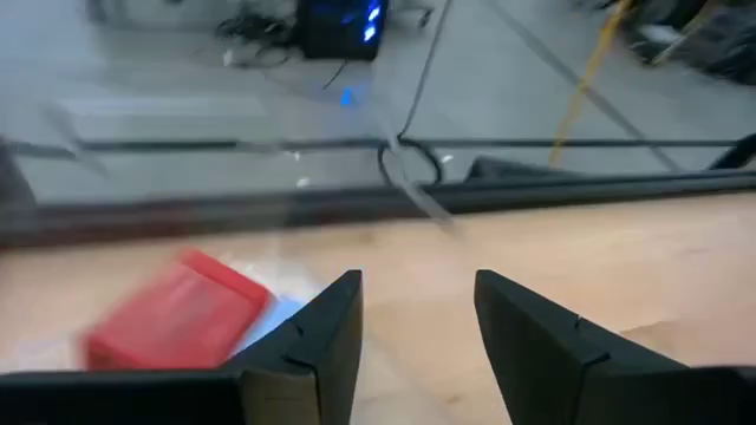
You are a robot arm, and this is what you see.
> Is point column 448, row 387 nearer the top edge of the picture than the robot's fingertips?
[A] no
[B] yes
A
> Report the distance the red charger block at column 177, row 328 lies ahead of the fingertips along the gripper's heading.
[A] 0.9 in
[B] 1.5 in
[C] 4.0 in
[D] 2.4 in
A
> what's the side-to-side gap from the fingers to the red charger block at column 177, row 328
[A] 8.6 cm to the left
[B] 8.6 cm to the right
A
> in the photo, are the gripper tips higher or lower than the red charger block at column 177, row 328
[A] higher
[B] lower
A
